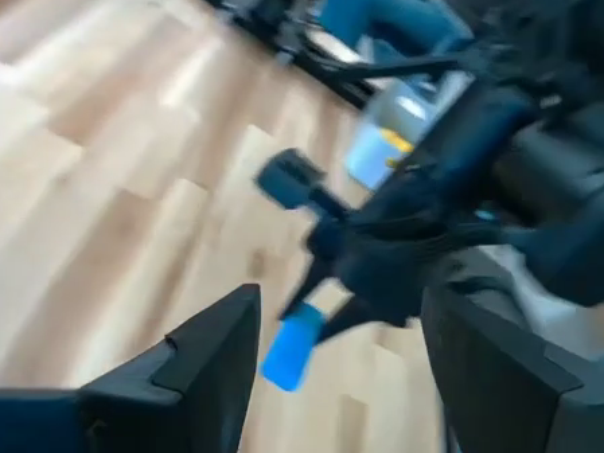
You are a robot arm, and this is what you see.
In this picture, how far from the camera is the spot at <345, 184>, in millimeters? Use a full sentence.
Relative to the camera, the spot at <345, 184> sits at a depth of 610 mm.

How far does the camera sit from the spot at <447, 370>, in millimeters? Use a full sentence.
The distance from the camera to the spot at <447, 370> is 91 mm.

how far away is the spot at <90, 241> from the camera in this shot
(Unit: millimeters) Use a full sentence.
From the viewpoint of this photo, the spot at <90, 241> is 363 mm away.

how far away is the spot at <35, 27> from the camera in this shot
(Unit: millimeters) Use a full sentence.
The camera sees the spot at <35, 27> at a depth of 452 mm.

